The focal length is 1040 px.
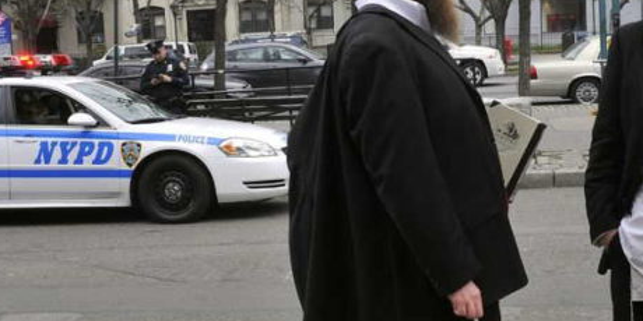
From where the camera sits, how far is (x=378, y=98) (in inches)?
98.7

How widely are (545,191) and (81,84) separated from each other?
4761 mm

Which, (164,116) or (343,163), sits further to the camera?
(164,116)

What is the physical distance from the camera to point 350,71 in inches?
101

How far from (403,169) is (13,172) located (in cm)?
762

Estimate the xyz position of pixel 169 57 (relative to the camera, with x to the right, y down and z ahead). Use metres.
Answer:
(-2.13, -1.44, 14.57)

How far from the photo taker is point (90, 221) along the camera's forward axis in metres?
9.82

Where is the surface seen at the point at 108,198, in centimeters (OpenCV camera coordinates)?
(-194, 35, 945)

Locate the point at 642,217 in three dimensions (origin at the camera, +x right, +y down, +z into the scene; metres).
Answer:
(0.95, 0.17, 3.08)

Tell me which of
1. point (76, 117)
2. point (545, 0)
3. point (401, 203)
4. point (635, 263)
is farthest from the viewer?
point (545, 0)

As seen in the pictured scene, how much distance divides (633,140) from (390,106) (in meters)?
0.94

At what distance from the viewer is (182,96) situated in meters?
15.2

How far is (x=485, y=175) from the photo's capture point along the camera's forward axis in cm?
265

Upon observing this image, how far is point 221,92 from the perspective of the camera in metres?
17.0

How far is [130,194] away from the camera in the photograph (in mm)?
9439

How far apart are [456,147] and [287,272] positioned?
471cm

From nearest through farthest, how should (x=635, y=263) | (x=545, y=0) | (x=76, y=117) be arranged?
(x=635, y=263) < (x=76, y=117) < (x=545, y=0)

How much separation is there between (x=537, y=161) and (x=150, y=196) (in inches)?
185

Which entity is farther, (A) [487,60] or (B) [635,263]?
(A) [487,60]

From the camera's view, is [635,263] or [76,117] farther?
[76,117]

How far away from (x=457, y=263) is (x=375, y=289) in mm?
225

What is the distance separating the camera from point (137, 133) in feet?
30.7

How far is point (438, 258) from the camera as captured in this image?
249 centimetres
